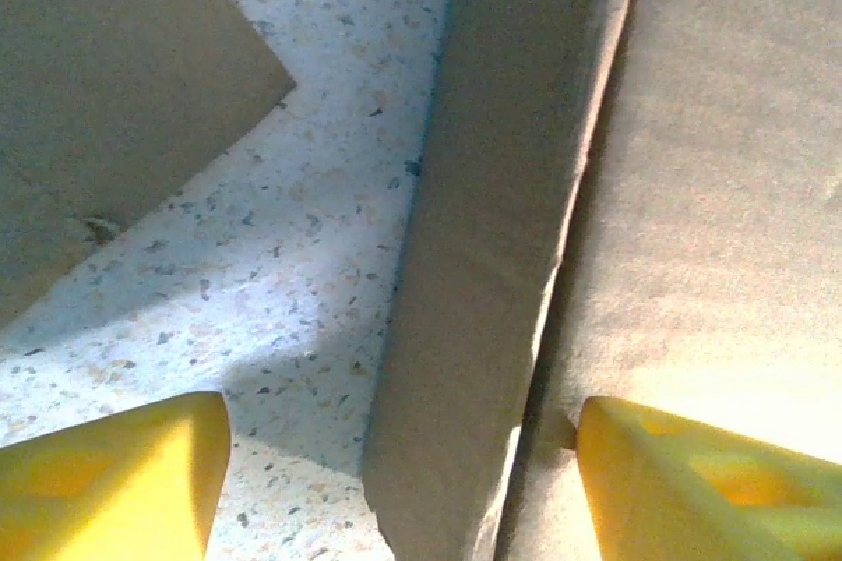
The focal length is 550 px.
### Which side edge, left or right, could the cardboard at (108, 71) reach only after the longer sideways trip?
right

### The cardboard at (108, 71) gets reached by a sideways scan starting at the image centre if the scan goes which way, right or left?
left

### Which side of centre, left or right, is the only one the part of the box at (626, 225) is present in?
right

